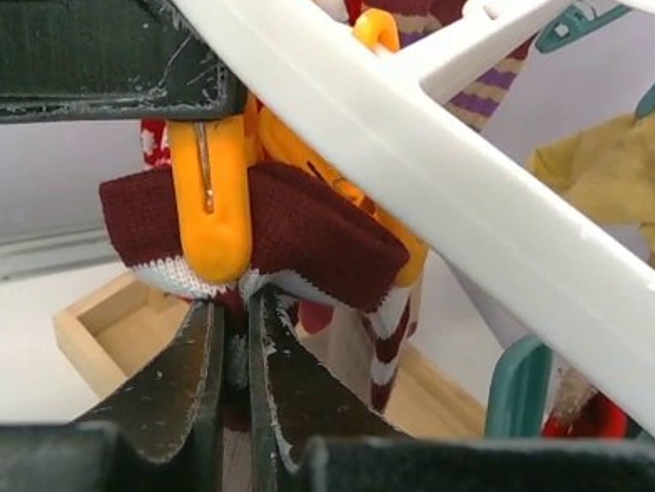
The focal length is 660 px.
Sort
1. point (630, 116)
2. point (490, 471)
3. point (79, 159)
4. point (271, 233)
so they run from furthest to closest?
point (79, 159), point (630, 116), point (271, 233), point (490, 471)

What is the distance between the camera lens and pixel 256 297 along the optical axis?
0.430 feet

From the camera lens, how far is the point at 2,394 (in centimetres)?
55.6

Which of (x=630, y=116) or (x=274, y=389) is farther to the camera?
(x=630, y=116)

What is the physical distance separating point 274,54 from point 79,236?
66.3 centimetres

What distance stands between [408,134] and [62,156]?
640 mm

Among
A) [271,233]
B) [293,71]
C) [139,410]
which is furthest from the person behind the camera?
[271,233]

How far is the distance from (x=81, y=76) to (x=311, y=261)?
0.056m

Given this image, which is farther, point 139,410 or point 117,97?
point 117,97

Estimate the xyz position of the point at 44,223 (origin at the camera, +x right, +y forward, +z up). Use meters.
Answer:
(-0.323, 0.717, 0.025)

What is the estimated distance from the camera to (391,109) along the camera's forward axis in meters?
0.103

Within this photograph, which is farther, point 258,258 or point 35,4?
point 258,258

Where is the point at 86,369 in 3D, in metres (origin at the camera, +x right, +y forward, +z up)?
(-0.214, 0.566, -0.109)

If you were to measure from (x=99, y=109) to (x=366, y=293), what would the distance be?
2.58 inches

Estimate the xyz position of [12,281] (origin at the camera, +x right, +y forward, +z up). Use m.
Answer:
(-0.326, 0.648, -0.038)

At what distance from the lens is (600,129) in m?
0.415

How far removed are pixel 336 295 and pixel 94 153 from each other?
23.97 inches

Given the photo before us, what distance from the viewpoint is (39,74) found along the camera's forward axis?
10.9 centimetres

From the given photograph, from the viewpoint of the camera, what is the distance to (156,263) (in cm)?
12.8

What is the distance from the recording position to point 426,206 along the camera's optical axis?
0.351ft

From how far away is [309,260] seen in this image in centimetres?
13.2

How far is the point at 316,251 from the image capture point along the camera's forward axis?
132 millimetres

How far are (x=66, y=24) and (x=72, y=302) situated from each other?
1.892 ft
